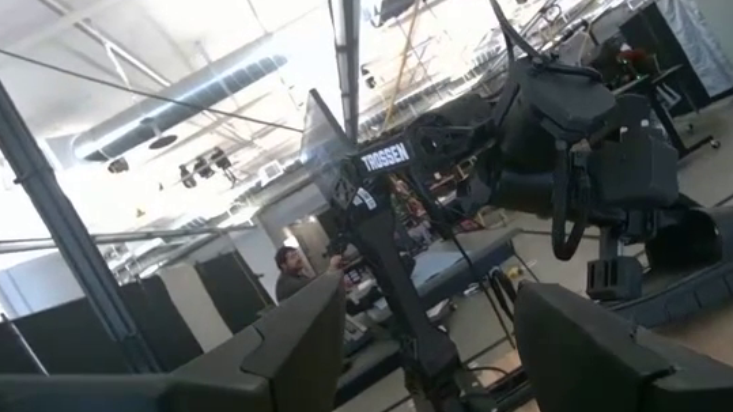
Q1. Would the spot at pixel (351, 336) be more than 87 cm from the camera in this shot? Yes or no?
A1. Yes.

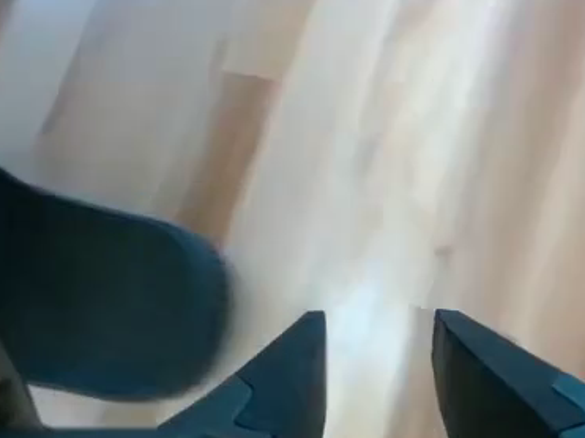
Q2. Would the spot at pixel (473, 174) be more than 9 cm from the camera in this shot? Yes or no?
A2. Yes.

